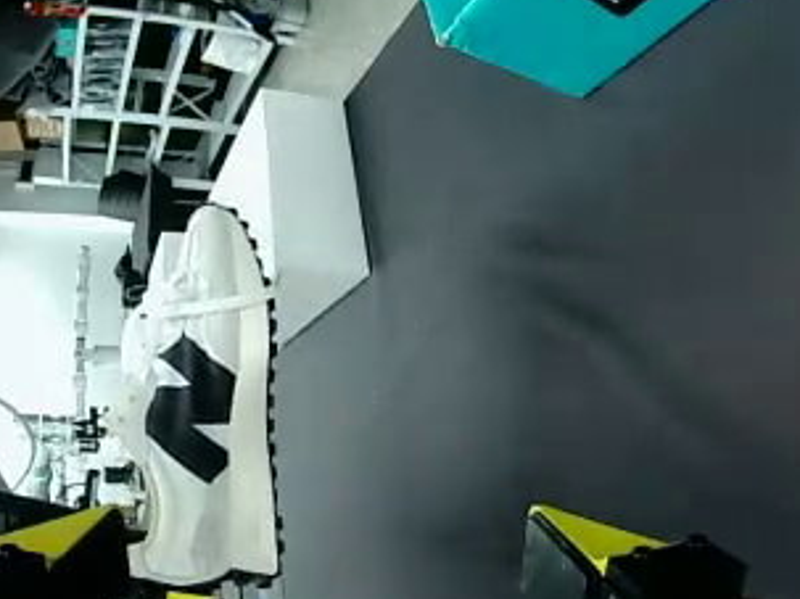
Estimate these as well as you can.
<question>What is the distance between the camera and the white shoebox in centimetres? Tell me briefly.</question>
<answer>Approximately 74.4cm.</answer>
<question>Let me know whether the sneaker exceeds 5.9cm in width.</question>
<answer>Yes.</answer>
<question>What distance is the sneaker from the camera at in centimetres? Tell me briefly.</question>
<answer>Approximately 35.7cm.</answer>
